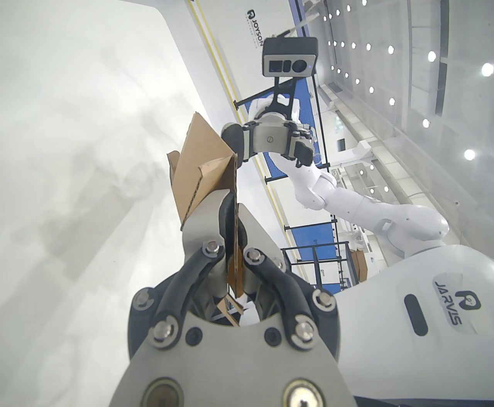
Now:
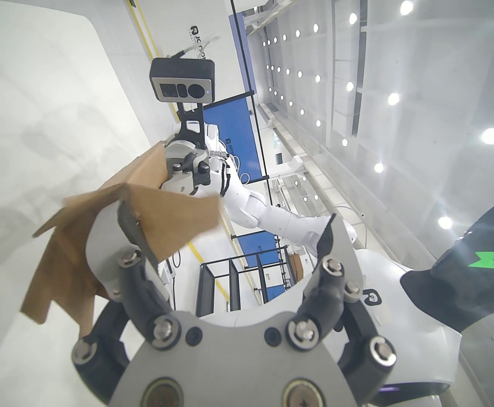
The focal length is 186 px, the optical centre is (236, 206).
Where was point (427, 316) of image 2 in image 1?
out of view
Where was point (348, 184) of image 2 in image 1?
[429, 173]
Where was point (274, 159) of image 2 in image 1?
[336, 145]
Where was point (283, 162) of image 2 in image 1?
[346, 149]
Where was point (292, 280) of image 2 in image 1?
[353, 279]
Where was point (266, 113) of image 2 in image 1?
[327, 95]
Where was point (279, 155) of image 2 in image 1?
[342, 141]
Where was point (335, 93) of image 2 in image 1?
[414, 65]
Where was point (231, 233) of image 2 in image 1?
[284, 224]
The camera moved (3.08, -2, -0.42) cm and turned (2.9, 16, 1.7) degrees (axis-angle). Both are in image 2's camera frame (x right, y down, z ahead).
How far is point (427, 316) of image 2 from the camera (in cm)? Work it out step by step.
In image 1: out of view, so can't triangulate
Depth by eye ≈ 29.8 cm
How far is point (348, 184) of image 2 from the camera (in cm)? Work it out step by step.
In image 1: (429, 173)
Lens distortion: too large to triangulate
Depth by eye ≈ 491.0 cm
